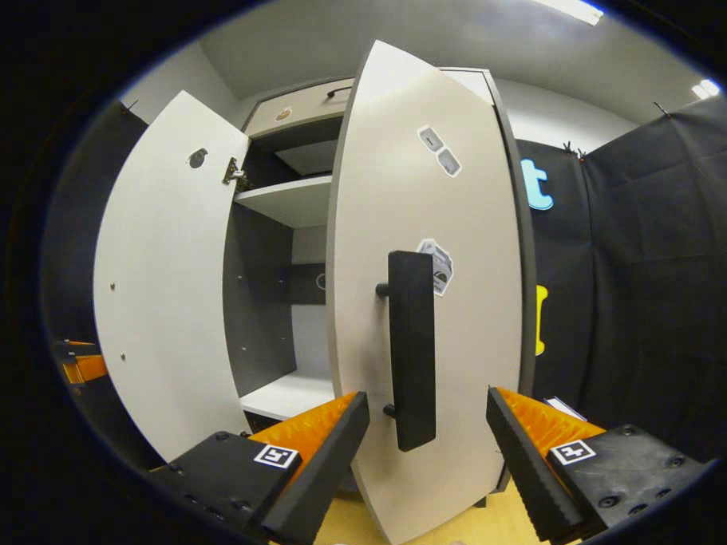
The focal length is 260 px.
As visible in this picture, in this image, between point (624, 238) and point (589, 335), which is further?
point (589, 335)

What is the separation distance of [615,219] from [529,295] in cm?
83.4

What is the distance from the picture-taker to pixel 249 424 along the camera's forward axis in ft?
1.230

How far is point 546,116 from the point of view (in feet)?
2.909

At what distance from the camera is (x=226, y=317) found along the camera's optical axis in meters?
0.405

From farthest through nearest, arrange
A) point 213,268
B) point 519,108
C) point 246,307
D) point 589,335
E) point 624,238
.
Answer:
point 519,108
point 589,335
point 624,238
point 246,307
point 213,268

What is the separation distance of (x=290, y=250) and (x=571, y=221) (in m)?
1.021

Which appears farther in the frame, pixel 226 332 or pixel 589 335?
pixel 589 335

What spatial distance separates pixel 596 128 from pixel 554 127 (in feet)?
1.386

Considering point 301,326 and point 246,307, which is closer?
point 246,307

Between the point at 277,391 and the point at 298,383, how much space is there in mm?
63

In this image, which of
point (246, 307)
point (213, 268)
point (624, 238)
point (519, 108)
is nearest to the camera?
point (213, 268)

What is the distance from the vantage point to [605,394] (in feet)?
1.781

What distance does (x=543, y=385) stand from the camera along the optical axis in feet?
2.332

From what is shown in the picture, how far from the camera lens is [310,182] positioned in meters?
0.397

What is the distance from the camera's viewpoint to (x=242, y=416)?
368 mm

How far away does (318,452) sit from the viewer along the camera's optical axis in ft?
0.256

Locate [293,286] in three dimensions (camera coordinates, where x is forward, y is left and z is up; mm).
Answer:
(623, 179, -39)

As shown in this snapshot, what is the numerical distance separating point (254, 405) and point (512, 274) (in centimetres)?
48.8

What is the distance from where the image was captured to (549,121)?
0.882 metres

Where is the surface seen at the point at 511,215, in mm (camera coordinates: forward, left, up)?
(289, -193, 89)

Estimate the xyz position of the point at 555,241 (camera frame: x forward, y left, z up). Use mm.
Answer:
(756, -719, 146)

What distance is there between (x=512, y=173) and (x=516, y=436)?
14.50 inches
